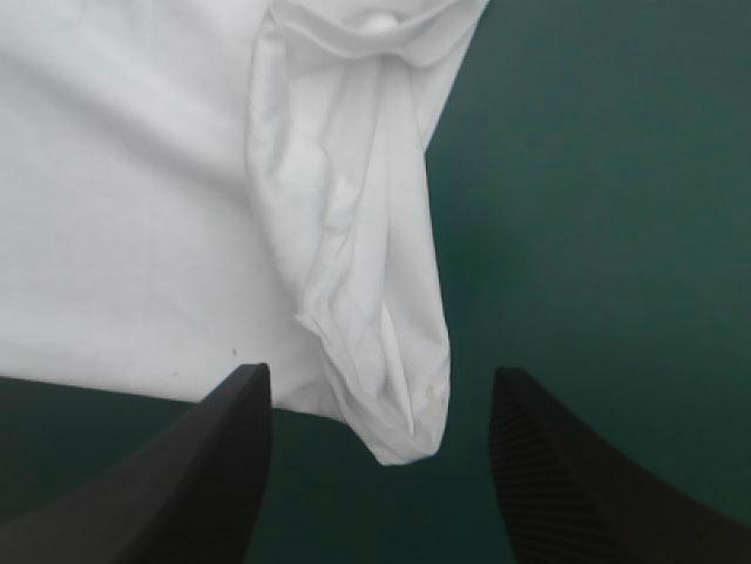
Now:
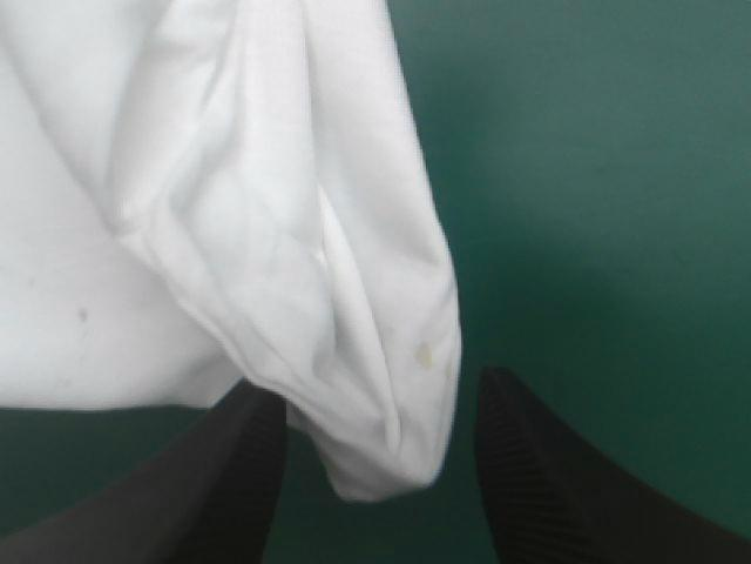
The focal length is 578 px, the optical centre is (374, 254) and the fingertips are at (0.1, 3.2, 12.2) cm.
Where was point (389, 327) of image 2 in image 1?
[412, 376]
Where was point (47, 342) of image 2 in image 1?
[210, 365]
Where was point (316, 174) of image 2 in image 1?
[382, 292]
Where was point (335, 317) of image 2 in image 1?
[385, 369]
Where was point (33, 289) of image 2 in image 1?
[207, 335]
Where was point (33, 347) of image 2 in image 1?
[201, 367]
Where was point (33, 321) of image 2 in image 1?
[203, 352]
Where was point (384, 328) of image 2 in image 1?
[409, 376]
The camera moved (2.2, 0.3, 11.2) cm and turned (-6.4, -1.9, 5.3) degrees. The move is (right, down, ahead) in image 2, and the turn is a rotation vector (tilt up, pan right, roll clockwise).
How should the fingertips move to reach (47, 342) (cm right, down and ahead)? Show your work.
In image 1: (210, 365)
Lens distortion: small
Corrected for the turn = (210, 365) rotated by (6.4, 1.9, -5.3) degrees = (241, 312)
Parallax in x = 241 - 47 = 194 px
Pixels from centre = 241 - 374 = -133 px
Depth = (focal length × move right - pixels from centre × move ahead) / parallax = (578 × 2.2 - (-133) × 11.2) / 194 = (1271.6 - (-1489.6)) / 194 = 2761.2 / 194 = 14.2 cm
Right of the camera = (x - centre x) × depth / focal length = (47 - 374) × 14.2 / 578 = -8.0 cm
Down from the camera = (y - centre y) × depth / focal length = (342 - 254) × 14.2 / 578 = 2.2 cm
Offset = (right, down, depth) - fingertips = (-8.0, 2.2, 14.2) - (0.1, 3.2, 12.2) = (-8.1, -1.0, 2.0) cm
Between the fingers? no
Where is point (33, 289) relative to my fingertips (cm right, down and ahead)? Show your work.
In image 1: (207, 335)
Lens distortion: small
Corrected for the turn = (207, 335) rotated by (6.4, 1.9, -5.3) degrees = (234, 283)
Parallax in x = 234 - 33 = 201 px
Pixels from centre = 234 - 374 = -140 px
Depth = (focal length × move right - pixels from centre × move ahead) / parallax = (578 × 2.2 - (-140) × 11.2) / 201 = (1271.6 - (-1568)) / 201 = 2839.6 / 201 = 14.1 cm
Right of the camera = (x - centre x) × depth / focal length = (33 - 374) × 14.1 / 578 = -8.3 cm
Down from the camera = (y - centre y) × depth / focal length = (289 - 254) × 14.1 / 578 = 0.9 cm
Offset = (right, down, depth) - fingertips = (-8.3, 0.9, 14.1) - (0.1, 3.2, 12.2) = (-8.4, -2.3, 1.9) cm
Between the fingers? no
